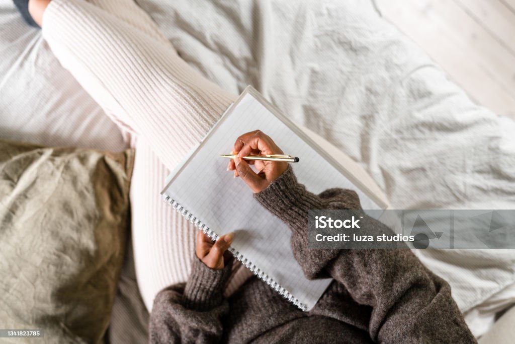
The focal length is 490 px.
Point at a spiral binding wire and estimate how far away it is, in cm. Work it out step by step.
Location: (235, 253)
Opposite edges: (163, 195), (306, 310)
Apparent span = sqrt((306 - 163)^2 + (310 - 195)^2) = 184 px
True span ≈ 31.4 cm
Distance from the camera = focal length * true span / apparent span = 490 * 31.4 / 184 = 83.6 cm
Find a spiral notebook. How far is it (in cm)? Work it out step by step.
Location: (240, 205)
Opposite edges: (218, 122), (314, 304)
Apparent span = sqrt((314 - 218)^2 + (304 - 122)^2) = 206 px
True span ≈ 34.2 cm
Distance from the camera = focal length * true span / apparent span = 490 * 34.2 / 206 = 81.3 cm
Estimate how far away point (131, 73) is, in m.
0.936
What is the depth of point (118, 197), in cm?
106.7
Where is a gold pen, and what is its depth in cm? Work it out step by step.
Location: (265, 157)
Opposite edges: (220, 155), (298, 159)
Apparent span = sqrt((298 - 220)^2 + (159 - 155)^2) = 78 px
True span ≈ 11.0 cm
Distance from the camera = focal length * true span / apparent span = 490 * 11.0 / 78 = 69.1 cm
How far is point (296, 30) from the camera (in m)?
1.157
